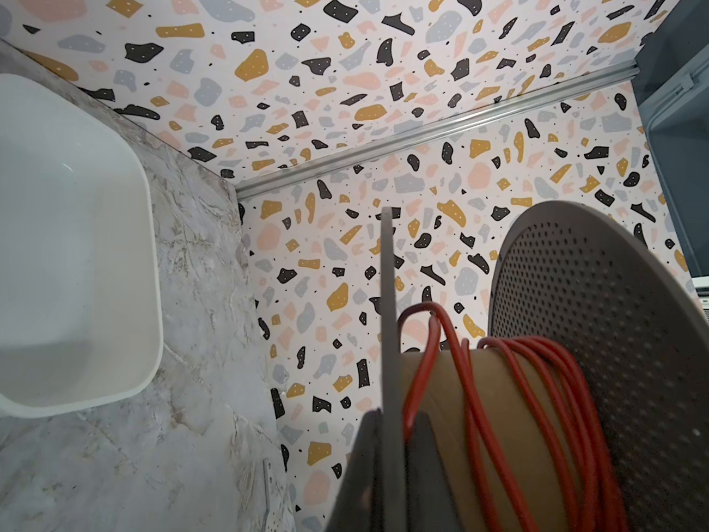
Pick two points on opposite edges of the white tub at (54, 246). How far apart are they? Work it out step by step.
Physical size ≈ 23.2 cm
Edge pixels: (3, 73), (31, 418)
Size in the image = sqrt((31 - 3)^2 + (418 - 73)^2) = 346 px
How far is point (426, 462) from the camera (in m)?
0.07
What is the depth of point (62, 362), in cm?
32.5
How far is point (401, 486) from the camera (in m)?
0.07
